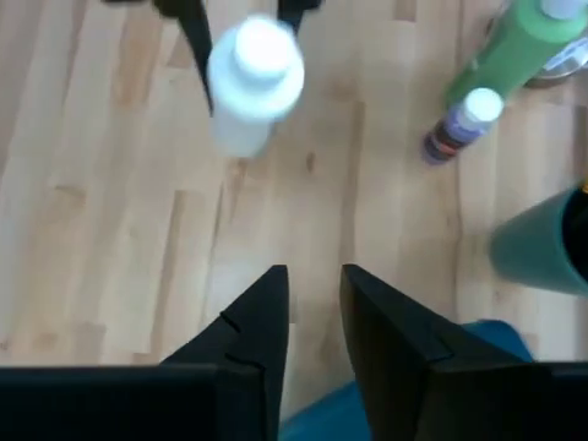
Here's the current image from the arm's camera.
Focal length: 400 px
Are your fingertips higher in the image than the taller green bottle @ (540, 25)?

No.

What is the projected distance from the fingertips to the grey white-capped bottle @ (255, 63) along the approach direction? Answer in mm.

That'd be 85 mm.

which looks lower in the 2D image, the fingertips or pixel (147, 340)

Pixel (147, 340) is lower in the 2D image.

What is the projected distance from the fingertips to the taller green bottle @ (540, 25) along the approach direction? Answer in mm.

That'd be 195 mm.

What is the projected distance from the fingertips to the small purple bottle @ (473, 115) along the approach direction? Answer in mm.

That'd be 207 mm.

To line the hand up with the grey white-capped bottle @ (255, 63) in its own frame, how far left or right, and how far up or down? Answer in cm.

It's 2.3 cm left and 5.8 cm up.

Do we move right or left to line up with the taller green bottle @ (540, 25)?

I'm going with right.

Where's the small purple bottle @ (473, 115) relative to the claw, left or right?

The small purple bottle @ (473, 115)? right.

